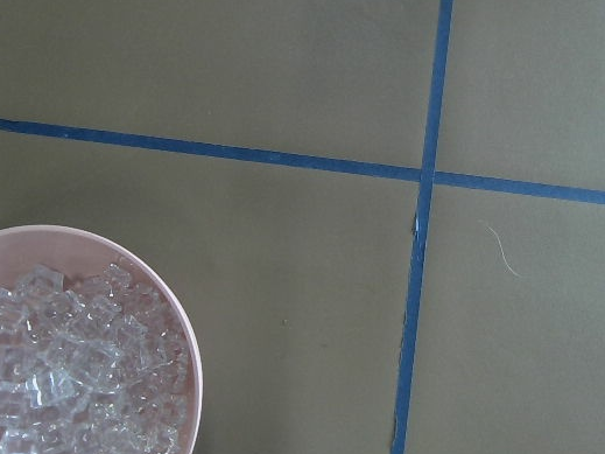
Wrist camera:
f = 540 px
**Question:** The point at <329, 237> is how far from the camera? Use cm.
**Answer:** Measured from the camera, the point at <329, 237> is 41.9 cm away.

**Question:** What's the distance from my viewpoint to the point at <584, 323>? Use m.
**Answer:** The point at <584, 323> lies at roughly 0.405 m from the camera.

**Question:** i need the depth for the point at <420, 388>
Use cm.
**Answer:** Along the camera's viewing axis, the point at <420, 388> is 40.5 cm out.

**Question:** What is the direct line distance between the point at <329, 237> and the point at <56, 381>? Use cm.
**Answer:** The point at <56, 381> lies at a distance from the point at <329, 237> of about 21.1 cm.

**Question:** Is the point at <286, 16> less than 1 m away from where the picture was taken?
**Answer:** Yep

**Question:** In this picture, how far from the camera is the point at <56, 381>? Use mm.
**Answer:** The range from the camera to the point at <56, 381> is 343 mm.

